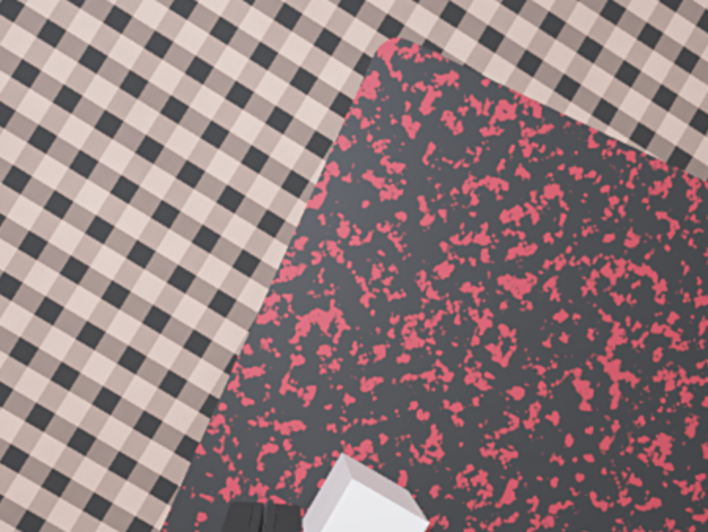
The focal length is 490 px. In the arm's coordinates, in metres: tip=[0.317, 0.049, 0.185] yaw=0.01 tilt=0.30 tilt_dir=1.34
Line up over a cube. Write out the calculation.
Cube: pixel (362, 528)
Spot straight below the gripper: (274, 400)
Gap right in the picture ≈ 0.039 m
Gap up in the picture ≈ -0.043 m
Picture right, in the arm's axes = (cos(yaw), sin(yaw)) = (cos(0.01), sin(0.01)) = (1.000, 0.010)
Picture up, in the arm's axes = (-sin(yaw), cos(yaw)) = (-0.010, 1.000)
Move = gap right · picture right + gap up · picture up = 0.039 · (1.000, 0.010) + (-0.043) · (-0.010, 1.000) = (0.039, -0.043) m
Goal = tip + move = (0.317, 0.049) + (0.039, -0.043) = (0.356, 0.006) m
Distance to move = √(0.039² + (-0.043)²) = 0.058 m
Lined up before moving (within 0.02 m)? 0.058 ≥ 0.02, so no
